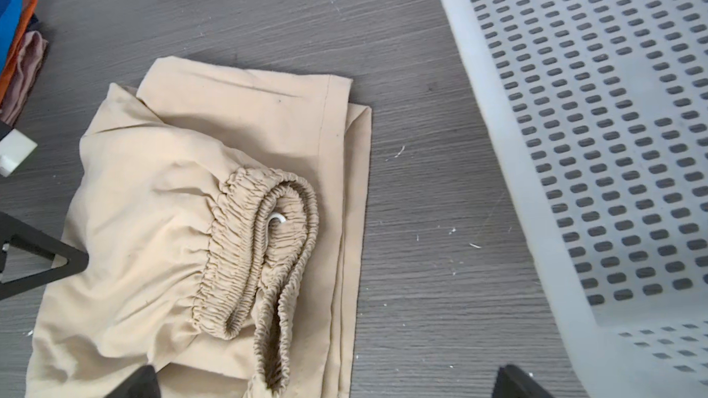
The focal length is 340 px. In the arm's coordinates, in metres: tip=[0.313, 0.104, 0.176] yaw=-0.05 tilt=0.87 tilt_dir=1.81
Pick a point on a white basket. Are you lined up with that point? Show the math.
White basket: at (642, 0)
Going straight down, the gripper lands at: (403, 344)
Gap right in the image ≈ 0.195 m
Gap up in the image ≈ 0.226 m
Image right, in the arm's axes = (cos(yaw), sin(yaw)) = (cos(-0.05), sin(-0.05)) = (0.999, -0.050)
Image up, in the arm's axes = (-sin(yaw), cos(yaw)) = (0.050, 0.999)
Move = gap right × image right + gap up × image up = 0.195 × (0.999, -0.050) + 0.226 × (0.050, 0.999) = (0.206, 0.216) m
Goal = tip + move = (0.313, 0.104) + (0.206, 0.216) = (0.519, 0.320) m
Length of the move = √(0.206² + 0.216²) = 0.298 m
Lined up (within 0.02 m)? 0.298 ≥ 0.02, so no
